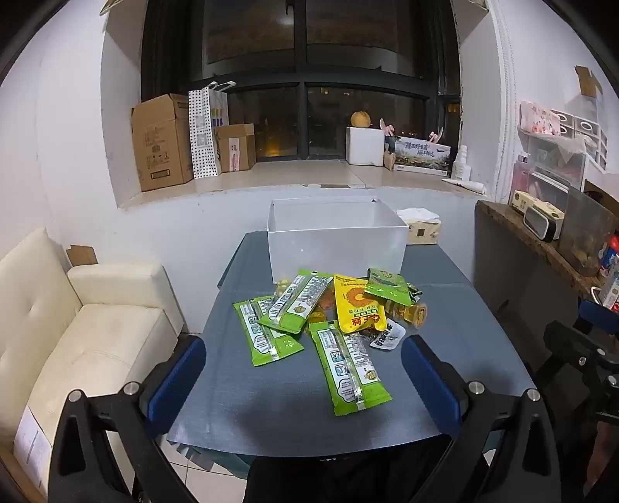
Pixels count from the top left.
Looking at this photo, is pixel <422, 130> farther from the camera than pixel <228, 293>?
Yes.
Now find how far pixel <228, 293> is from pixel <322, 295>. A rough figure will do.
A straight line from pixel <322, 295> to pixel <228, 293> would be 196mm long.
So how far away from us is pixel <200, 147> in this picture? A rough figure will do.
The depth of pixel <200, 147> is 818mm.
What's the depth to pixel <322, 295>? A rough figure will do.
From where the picture was taken, pixel <322, 295> is about 416mm away.
